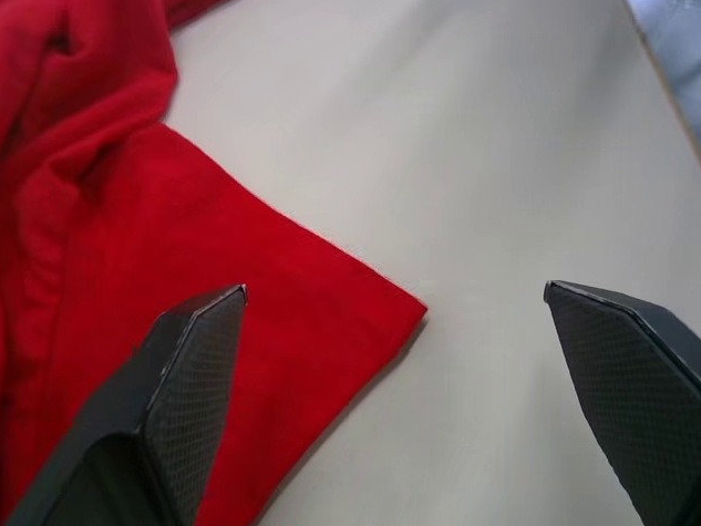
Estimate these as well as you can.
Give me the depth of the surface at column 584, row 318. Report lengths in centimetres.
Roughly 8.4 cm.
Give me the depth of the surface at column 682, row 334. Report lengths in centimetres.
Roughly 6.6 cm.
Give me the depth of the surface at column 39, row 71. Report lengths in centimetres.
Roughly 19.1 cm.
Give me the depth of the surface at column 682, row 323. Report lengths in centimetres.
Roughly 6.9 cm.
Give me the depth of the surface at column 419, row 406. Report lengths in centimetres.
Roughly 12.6 cm.
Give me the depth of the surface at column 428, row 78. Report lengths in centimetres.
Roughly 19.4 cm.
